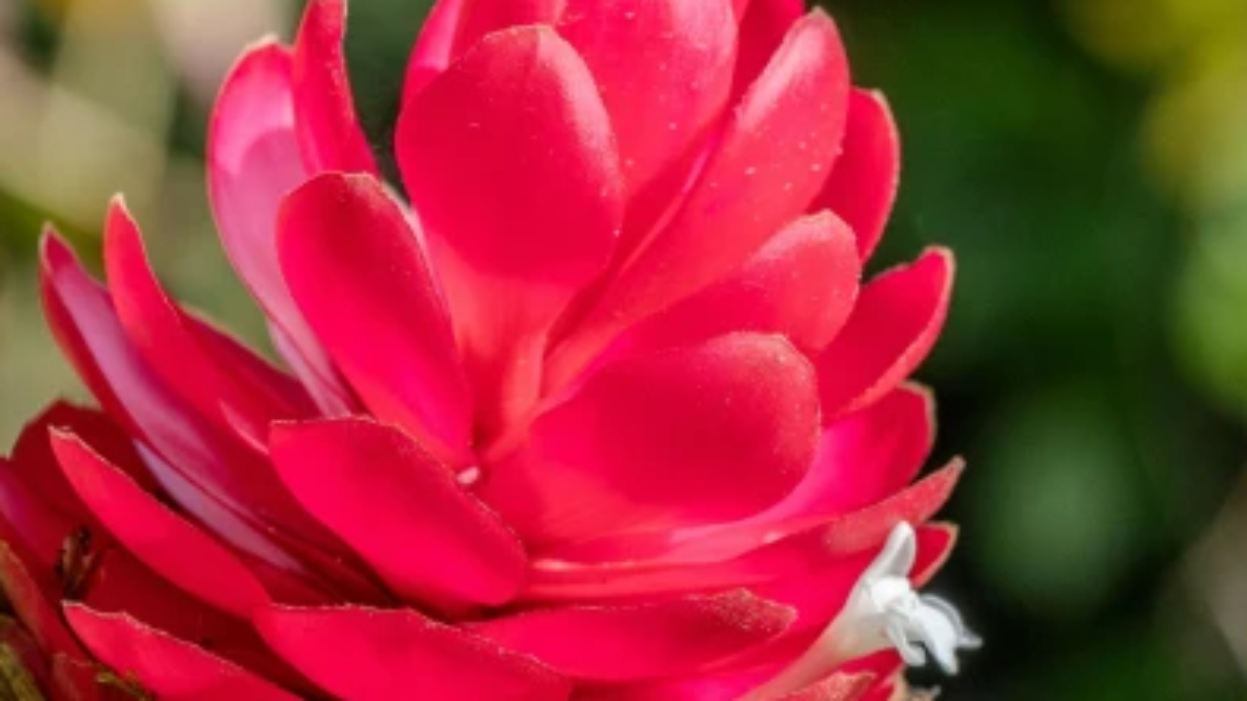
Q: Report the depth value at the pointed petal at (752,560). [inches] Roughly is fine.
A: In this image, the depth of the pointed petal at (752,560) is roughly 10 in.
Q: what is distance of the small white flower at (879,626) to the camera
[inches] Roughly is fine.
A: From the viewpoint of this photo, the small white flower at (879,626) is 9 in away.
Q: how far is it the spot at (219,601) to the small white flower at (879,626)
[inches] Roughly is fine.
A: Straight-line distance, the spot at (219,601) to the small white flower at (879,626): 2 in.
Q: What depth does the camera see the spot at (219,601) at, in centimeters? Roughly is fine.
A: The estimated depth of the spot at (219,601) from the camera is 24 cm.
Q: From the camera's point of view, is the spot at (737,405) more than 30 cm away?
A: No
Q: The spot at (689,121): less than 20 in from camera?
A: Yes
